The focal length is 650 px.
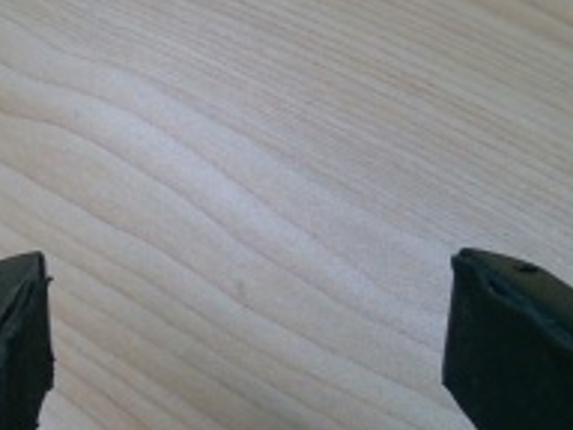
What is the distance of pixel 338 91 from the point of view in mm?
194

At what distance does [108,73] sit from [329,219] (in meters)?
0.084

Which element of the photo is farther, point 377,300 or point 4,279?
point 377,300

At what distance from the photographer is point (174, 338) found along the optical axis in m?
0.160

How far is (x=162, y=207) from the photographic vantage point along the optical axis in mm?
177

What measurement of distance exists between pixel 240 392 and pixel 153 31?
118 millimetres

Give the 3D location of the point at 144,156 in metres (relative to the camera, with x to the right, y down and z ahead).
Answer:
(-0.041, -0.017, 0.185)

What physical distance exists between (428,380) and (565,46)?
10.7 cm

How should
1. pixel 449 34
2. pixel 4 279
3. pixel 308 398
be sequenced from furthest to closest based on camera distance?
pixel 449 34 → pixel 308 398 → pixel 4 279

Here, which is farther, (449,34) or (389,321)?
(449,34)

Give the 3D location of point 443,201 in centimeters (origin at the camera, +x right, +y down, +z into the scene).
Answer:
(4.0, -0.3, 17.8)

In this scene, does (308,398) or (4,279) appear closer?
(4,279)

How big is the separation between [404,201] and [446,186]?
1.2 centimetres

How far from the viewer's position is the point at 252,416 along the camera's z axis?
152 millimetres

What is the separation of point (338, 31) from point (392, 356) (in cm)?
10.1

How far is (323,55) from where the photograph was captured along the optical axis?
20.0 centimetres

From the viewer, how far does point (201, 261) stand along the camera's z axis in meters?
0.170

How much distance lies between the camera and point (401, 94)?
19.3 cm

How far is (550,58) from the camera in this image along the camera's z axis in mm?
198

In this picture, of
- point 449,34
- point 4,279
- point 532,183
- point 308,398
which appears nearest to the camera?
point 4,279

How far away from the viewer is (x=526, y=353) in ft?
0.276

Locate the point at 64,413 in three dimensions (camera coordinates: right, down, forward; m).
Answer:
(-0.054, 0.049, 0.151)

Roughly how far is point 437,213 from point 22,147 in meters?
0.120
